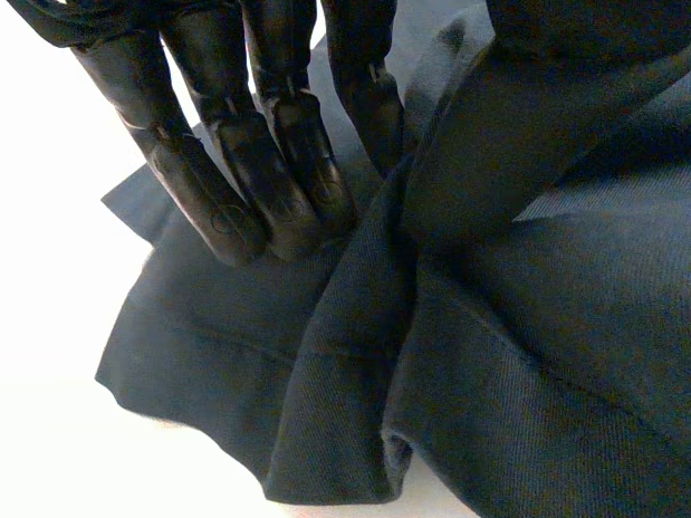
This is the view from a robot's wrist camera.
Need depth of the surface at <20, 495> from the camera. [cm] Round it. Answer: 15 cm
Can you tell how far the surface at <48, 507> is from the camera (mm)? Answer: 142 mm
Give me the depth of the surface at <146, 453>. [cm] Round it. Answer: 15 cm
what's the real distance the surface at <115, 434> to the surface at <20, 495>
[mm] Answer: 35 mm
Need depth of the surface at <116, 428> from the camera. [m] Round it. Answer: 0.16 m
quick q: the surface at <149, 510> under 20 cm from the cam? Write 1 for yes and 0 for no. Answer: 1
